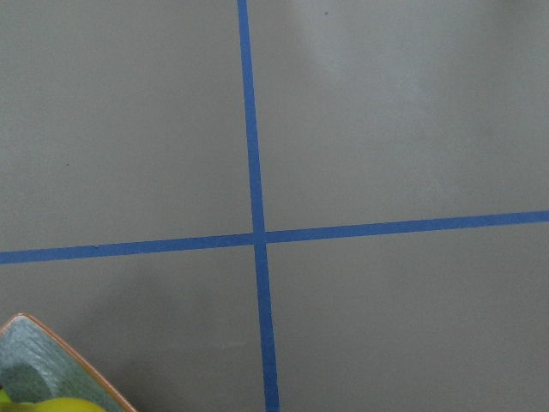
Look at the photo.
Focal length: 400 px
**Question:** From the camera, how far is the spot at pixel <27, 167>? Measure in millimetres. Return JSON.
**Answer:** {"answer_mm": 352}

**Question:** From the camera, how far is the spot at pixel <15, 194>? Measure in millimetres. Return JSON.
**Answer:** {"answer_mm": 343}

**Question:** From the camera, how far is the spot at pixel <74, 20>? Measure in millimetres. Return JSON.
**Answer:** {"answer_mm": 419}

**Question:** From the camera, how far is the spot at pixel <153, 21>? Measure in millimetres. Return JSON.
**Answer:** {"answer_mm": 420}

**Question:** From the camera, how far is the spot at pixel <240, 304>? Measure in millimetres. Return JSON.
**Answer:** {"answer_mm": 311}

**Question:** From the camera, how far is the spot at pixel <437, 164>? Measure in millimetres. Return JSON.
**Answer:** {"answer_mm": 361}

